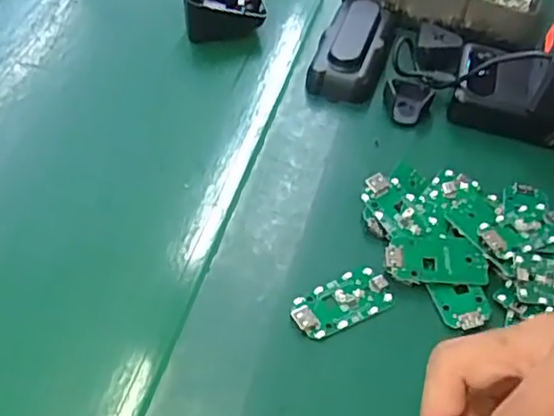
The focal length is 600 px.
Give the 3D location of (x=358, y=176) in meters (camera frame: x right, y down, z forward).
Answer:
(0.057, -0.021, 0.426)

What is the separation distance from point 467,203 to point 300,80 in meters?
0.165

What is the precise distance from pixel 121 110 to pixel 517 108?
30.6 cm

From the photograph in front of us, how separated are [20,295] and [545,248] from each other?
0.402m

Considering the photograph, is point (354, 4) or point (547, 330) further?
point (354, 4)

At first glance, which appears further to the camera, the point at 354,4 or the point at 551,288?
the point at 354,4

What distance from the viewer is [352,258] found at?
0.376 metres

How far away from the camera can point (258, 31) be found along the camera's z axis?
54.5cm

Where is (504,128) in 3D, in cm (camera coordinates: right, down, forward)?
(16.8, -5.8, 45.6)

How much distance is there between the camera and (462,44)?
0.495m

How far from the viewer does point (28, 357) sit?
49.7 cm

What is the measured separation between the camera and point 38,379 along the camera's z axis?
0.498 meters

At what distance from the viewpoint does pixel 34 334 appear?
497mm

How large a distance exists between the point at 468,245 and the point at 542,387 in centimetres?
16.6

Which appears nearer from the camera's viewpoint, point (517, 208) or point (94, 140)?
point (517, 208)

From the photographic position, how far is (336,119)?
18.21 inches

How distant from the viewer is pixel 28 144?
18.56 inches

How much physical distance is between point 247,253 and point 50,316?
0.219m

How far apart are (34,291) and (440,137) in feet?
1.138

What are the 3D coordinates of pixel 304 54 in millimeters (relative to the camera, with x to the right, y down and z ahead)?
(22, -122, 504)

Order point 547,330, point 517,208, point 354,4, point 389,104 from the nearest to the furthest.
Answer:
point 547,330
point 517,208
point 389,104
point 354,4

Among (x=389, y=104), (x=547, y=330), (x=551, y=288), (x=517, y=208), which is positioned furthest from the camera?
(x=389, y=104)

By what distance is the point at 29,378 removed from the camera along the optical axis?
1.630 feet
